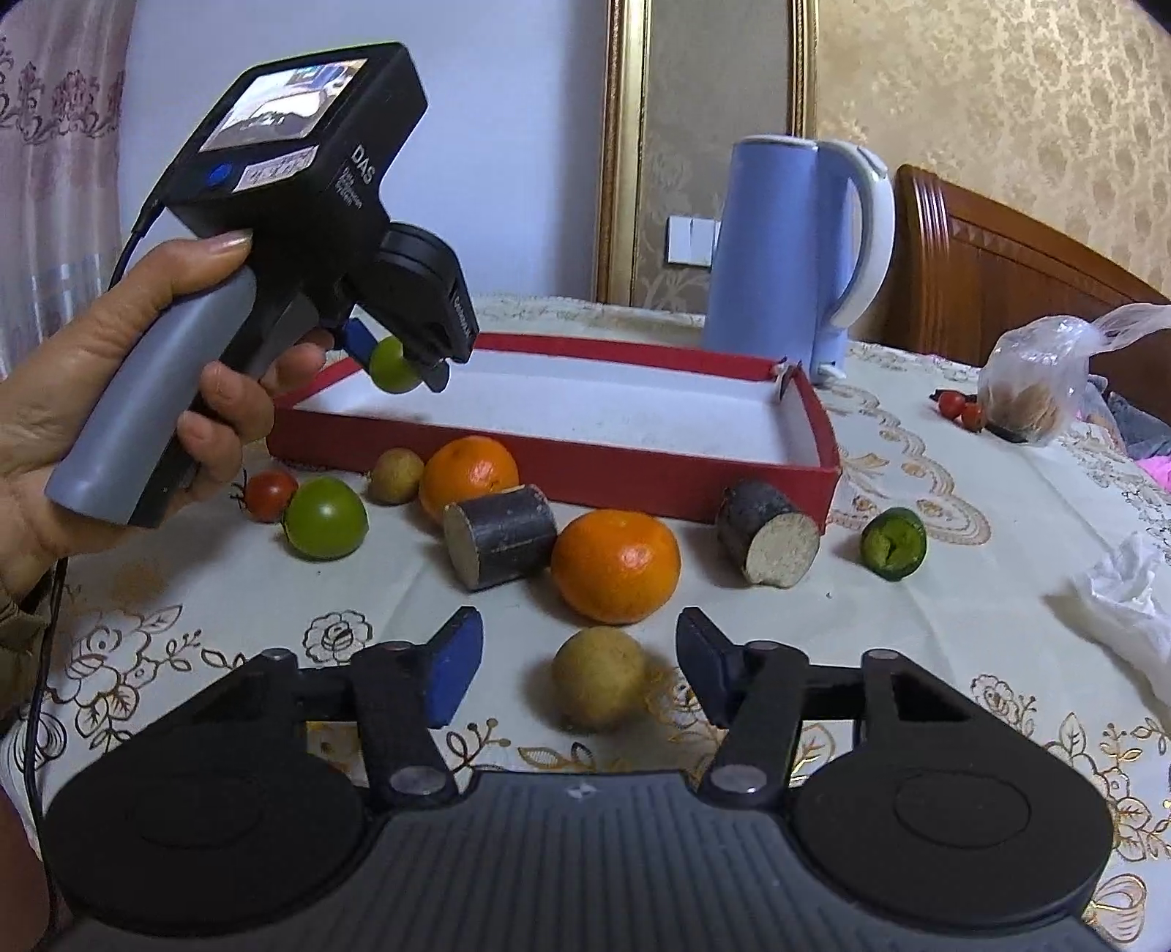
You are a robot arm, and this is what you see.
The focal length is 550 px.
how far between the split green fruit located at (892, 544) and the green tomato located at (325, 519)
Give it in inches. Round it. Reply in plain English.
The distance from the split green fruit located at (892, 544) to the green tomato located at (325, 519) is 9 inches.
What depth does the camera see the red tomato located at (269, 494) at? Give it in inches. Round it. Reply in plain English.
The estimated depth of the red tomato located at (269, 494) from the camera is 9 inches.
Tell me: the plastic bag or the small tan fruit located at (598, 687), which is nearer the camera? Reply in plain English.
In the depth comparison of the plastic bag and the small tan fruit located at (598, 687), the closer one is the small tan fruit.
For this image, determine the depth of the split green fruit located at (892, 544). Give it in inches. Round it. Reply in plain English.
The photo places the split green fruit located at (892, 544) at a depth of 8 inches.
